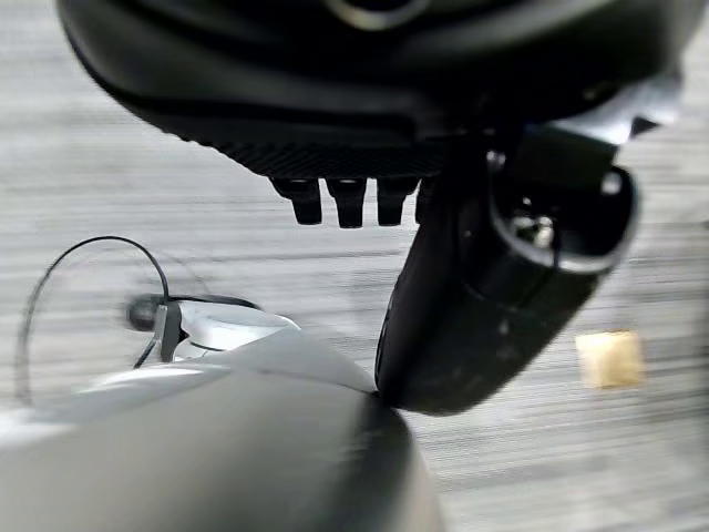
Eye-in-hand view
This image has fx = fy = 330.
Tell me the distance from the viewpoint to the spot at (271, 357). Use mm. 194
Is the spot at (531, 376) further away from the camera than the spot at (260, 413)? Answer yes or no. Yes.
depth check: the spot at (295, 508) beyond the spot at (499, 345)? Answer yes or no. Yes.
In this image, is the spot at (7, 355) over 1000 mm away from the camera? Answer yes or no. No.
